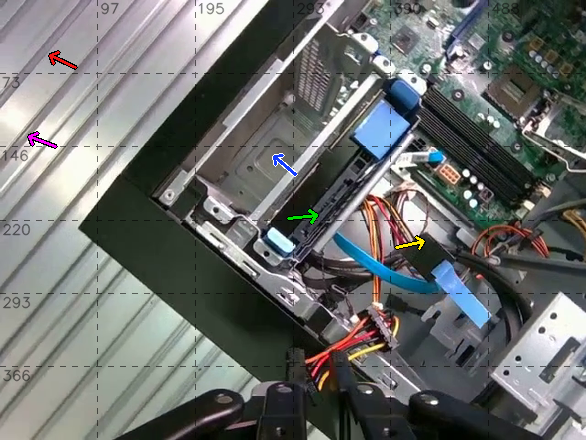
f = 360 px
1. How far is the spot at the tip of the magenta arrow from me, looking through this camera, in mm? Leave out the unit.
349
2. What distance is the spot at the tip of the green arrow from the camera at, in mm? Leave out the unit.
201
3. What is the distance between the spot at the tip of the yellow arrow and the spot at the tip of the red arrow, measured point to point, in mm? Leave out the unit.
393
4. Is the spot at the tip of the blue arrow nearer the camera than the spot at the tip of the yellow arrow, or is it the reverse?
spot at the tip of the yellow arrow
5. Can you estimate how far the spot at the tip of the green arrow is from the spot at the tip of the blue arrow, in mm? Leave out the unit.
164
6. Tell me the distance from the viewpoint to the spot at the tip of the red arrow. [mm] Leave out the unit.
349
